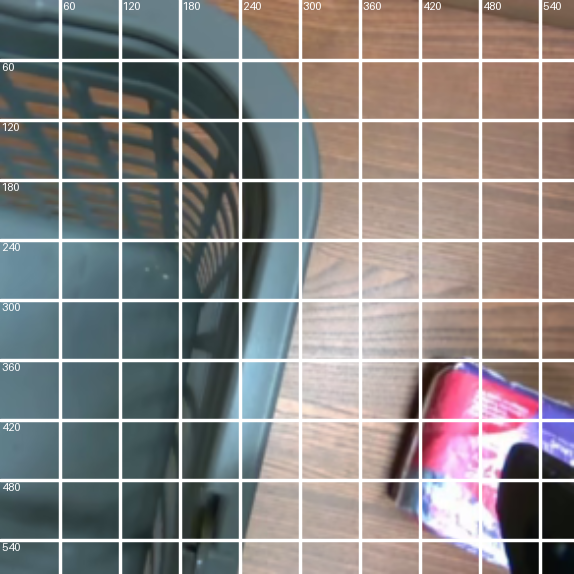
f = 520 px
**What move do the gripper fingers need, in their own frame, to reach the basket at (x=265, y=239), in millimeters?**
right 14, up 19, forward 71

